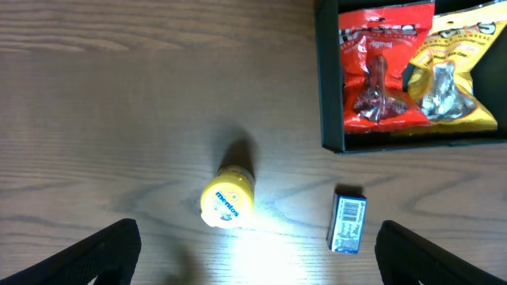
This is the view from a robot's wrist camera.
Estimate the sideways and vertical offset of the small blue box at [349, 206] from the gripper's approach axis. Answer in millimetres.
Right: 123 mm / down: 149 mm
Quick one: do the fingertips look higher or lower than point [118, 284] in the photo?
Higher
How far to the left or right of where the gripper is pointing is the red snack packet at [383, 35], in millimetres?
Right: 143 mm
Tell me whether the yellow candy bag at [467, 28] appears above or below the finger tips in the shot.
Above
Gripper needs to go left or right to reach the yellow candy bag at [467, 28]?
Right
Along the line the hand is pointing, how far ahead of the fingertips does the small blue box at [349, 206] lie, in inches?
7.6 in
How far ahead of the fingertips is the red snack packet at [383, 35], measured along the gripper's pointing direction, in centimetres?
24.0 cm
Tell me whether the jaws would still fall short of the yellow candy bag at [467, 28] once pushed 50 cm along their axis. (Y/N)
N
